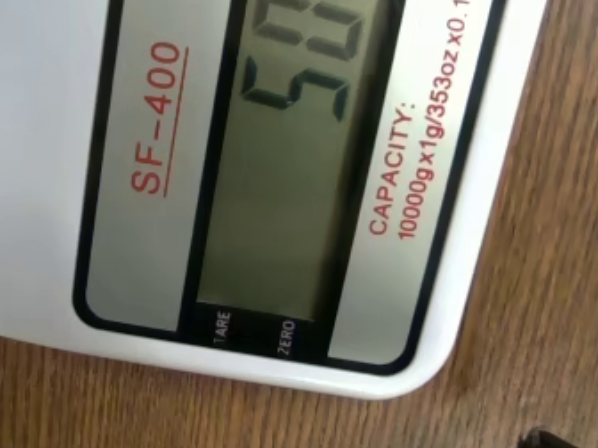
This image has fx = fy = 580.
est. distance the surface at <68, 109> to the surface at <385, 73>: 47 mm
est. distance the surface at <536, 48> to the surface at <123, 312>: 81 mm
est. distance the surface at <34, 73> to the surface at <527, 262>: 89 mm
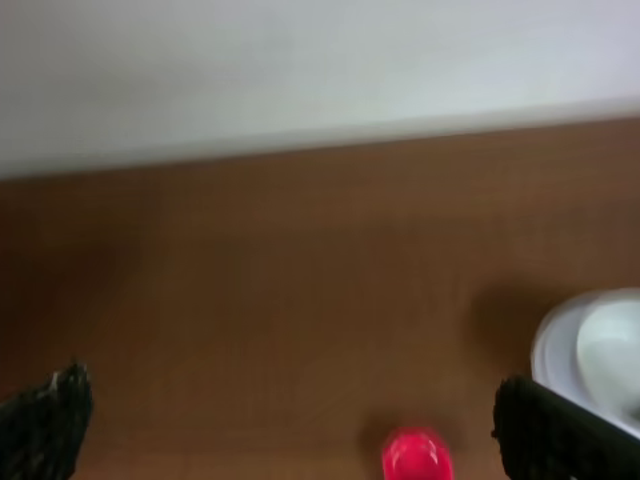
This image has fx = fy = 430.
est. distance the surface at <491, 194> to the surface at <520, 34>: 193 mm
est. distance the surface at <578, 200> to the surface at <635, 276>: 113 mm
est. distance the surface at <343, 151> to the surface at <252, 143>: 136 mm
